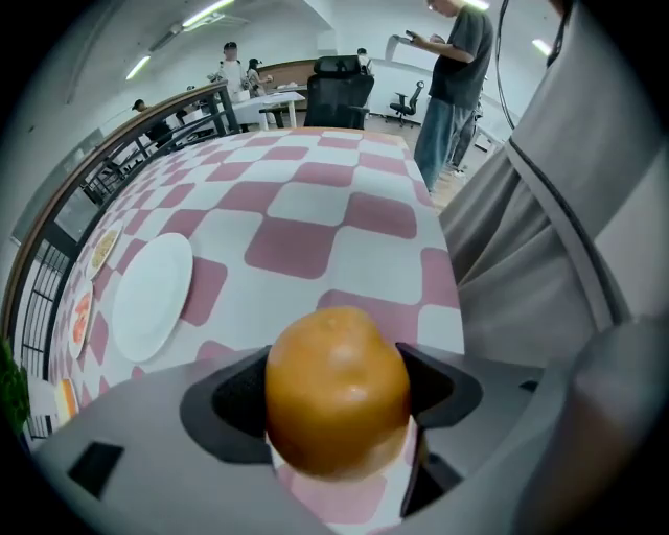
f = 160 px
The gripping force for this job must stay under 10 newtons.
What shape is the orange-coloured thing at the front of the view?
Roughly round
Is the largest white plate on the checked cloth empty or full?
Empty
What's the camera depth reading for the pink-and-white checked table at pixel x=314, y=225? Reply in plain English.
Depth: 16.5 cm.
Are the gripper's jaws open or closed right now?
Closed around an object
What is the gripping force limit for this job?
The gripping force must stay under 10 newtons.
